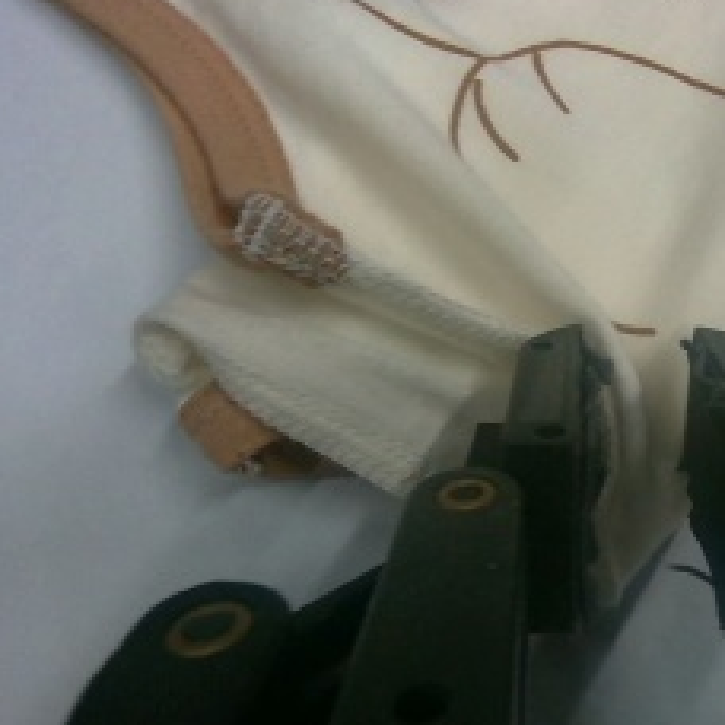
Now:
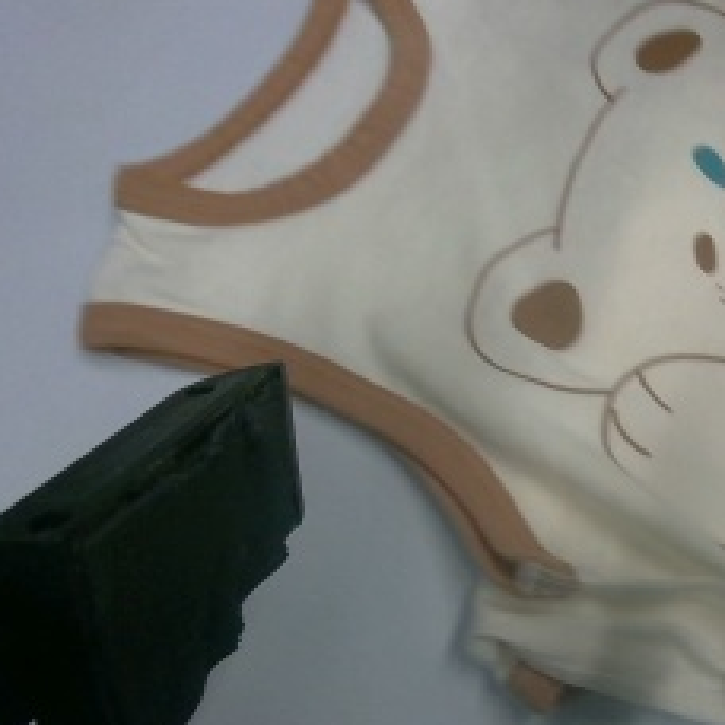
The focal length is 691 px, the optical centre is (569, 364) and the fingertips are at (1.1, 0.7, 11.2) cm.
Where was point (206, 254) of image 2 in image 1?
out of view
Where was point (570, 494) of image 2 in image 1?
[372, 165]
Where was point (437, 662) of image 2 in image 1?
[106, 387]
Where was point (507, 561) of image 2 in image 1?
[234, 206]
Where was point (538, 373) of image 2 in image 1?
[379, 2]
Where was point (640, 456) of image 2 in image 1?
[500, 154]
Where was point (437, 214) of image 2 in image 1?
out of view
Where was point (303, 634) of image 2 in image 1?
out of view
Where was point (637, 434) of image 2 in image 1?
[505, 124]
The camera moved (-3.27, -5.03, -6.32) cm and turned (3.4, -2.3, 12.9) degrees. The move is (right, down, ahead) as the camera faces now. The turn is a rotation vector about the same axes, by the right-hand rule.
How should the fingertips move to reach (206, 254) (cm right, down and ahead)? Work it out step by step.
In image 1: out of view, so can't triangulate
Estimated depth: about 20.3 cm
Right of the camera: about -10.8 cm
Down from the camera: about -3.3 cm
From the fingertips = (right, down, depth) - fingertips = (-10.8, -3.3, 20.3) - (1.1, 0.7, 11.2) = (-11.9, -4.0, 9.1) cm
Would closing now pinch that exact spot? no
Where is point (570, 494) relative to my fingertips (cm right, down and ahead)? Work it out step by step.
In image 1: (372, 165)
Lens distortion: small
Without the rotation = (372, 165) rotated by (-3.4, 2.3, -12.9) degrees = (370, 255)
Shift in y = 255 - 494 = -239 px
Pixels from centre = 255 - 364 = -109 px
Depth = (focal length * move down - pixels from centre * move ahead) / shift = (691 * (-5.03) - (-109) * (-6.32)) / (-239) = (-3475.73 - 688.88) / (-239) = -4164.61 / (-239) = 17.4 cm
Right of the camera = (x - centre x) * depth / focal length = (570 - 569) * 17.4 / 691 = 0.0 cm
Down from the camera = (y - centre y) * depth / focal length = (494 - 364) * 17.4 / 691 = 3.3 cm
From the fingertips = (right, down, depth) - fingertips = (0.0, 3.3, 17.4) - (1.1, 0.7, 11.2) = (-1.1, 2.6, 6.2) cm
Would closing now pinch that exact spot? no
